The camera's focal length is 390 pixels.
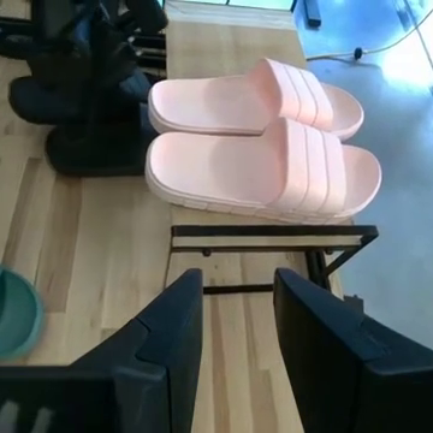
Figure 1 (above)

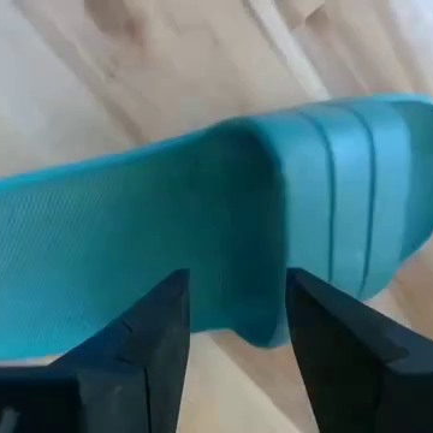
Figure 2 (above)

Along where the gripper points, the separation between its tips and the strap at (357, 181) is 5.2cm.
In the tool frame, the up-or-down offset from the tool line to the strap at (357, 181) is 1.5cm up.
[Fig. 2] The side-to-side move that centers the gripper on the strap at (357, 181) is 4.8cm right.
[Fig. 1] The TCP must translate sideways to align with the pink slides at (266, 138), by 5.0cm right.
